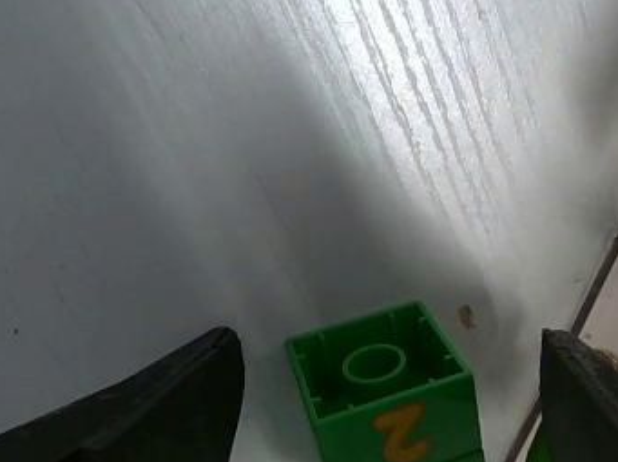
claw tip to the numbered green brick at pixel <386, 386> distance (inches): 0.7
